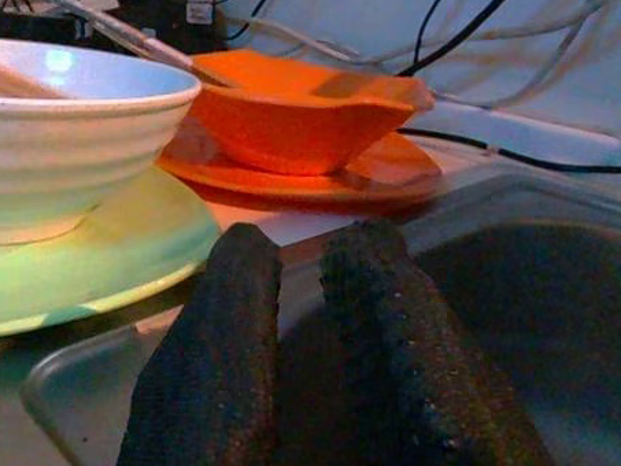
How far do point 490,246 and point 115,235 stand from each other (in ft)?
0.734

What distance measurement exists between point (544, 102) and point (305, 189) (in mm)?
279

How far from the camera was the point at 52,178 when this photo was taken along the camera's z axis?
17.0 centimetres

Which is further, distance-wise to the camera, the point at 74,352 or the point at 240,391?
the point at 74,352

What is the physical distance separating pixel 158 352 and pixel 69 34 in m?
0.512

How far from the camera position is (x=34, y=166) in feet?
0.530

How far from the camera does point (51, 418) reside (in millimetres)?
133

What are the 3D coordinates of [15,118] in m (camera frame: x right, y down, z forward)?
(-0.082, -0.032, 0.145)

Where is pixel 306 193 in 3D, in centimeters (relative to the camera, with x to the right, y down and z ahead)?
(-0.3, -2.1, 29.3)

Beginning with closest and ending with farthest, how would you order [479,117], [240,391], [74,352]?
[240,391] < [74,352] < [479,117]

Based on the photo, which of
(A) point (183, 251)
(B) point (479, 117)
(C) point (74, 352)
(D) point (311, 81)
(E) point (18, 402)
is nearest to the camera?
(E) point (18, 402)

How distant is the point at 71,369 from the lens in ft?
0.495

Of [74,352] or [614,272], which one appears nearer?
[74,352]

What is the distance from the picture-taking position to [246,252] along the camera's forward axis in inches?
3.43

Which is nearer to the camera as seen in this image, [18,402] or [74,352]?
[18,402]

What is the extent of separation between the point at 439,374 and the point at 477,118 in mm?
472

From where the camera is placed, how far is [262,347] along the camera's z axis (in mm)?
68

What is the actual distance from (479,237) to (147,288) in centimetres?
22.6

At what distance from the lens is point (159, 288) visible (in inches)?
6.62

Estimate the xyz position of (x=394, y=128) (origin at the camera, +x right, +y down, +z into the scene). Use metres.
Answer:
(0.049, -0.062, 0.323)

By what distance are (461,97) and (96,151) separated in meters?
0.416

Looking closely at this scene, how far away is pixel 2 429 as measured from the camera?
126 millimetres

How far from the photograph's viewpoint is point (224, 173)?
327 millimetres
